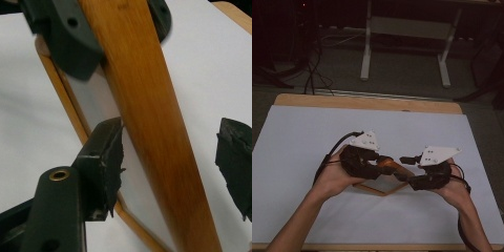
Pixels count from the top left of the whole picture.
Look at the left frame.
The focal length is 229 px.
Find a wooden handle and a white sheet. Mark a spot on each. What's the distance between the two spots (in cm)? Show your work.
Wooden handle: pixel (151, 121), depth ≈ 8.8 cm
White sheet: pixel (250, 79), depth ≈ 37.9 cm
Gap across the image ≈ 18.6 cm
Depth gap = 37.9 - 8.8 = 29.1 cm
Total distance = √(gap across the image² + depth gap²) = √(18.6² + 29.1²) = 34.5 cm
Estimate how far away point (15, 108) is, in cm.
29.9
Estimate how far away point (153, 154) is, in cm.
9.1
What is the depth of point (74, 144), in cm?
27.0
